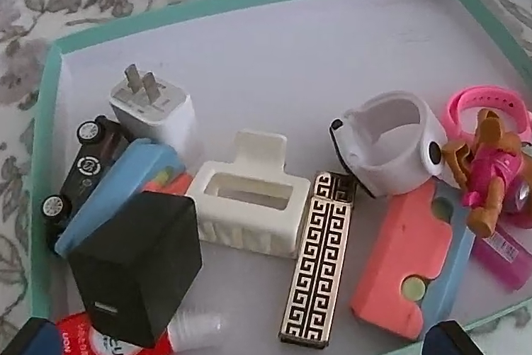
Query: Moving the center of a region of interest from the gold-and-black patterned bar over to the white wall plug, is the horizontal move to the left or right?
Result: Left.
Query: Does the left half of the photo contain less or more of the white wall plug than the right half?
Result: More.
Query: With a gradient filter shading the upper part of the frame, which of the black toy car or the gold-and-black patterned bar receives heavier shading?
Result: The black toy car.
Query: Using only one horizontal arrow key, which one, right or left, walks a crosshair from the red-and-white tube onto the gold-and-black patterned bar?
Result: Right.
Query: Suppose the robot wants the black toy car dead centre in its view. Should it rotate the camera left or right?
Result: Left.
